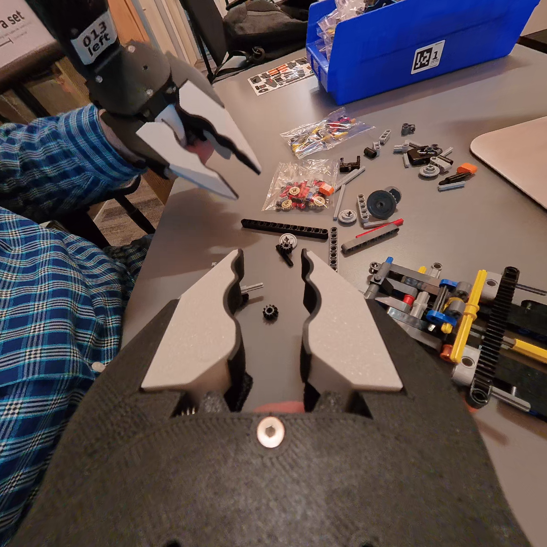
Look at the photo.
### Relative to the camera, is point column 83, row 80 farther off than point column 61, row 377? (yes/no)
Yes.

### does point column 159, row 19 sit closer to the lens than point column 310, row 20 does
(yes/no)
No.

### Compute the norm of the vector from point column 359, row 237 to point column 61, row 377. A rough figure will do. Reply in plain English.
Best guess: 10 inches.

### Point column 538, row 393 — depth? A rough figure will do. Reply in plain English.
Estimated at 5 inches.

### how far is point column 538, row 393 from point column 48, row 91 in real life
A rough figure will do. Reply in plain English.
118 inches or so.

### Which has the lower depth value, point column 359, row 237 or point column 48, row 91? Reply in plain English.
Point column 359, row 237, I think.

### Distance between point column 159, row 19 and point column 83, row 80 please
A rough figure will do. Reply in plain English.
The distance is about 187 inches.

